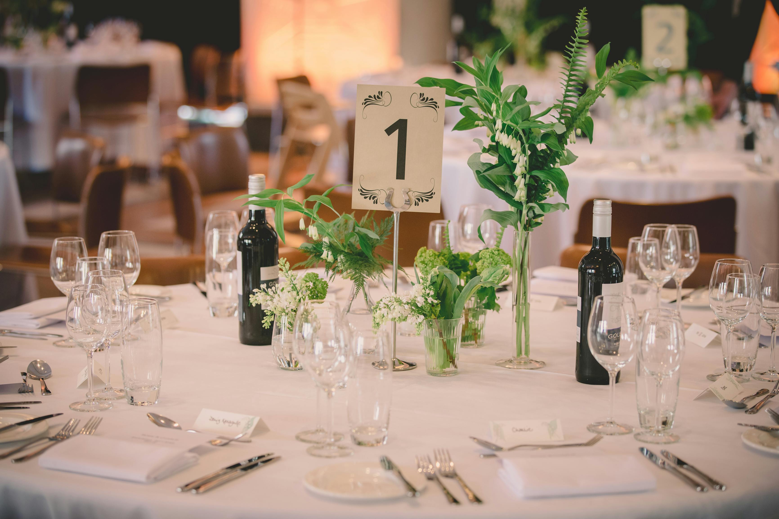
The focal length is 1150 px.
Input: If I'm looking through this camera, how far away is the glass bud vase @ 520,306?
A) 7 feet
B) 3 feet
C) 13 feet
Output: A
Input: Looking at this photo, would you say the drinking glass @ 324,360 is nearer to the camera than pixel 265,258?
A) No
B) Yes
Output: B
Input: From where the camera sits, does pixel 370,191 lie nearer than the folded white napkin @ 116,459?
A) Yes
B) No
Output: B
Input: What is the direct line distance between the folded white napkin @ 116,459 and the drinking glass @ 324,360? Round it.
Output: 1 foot
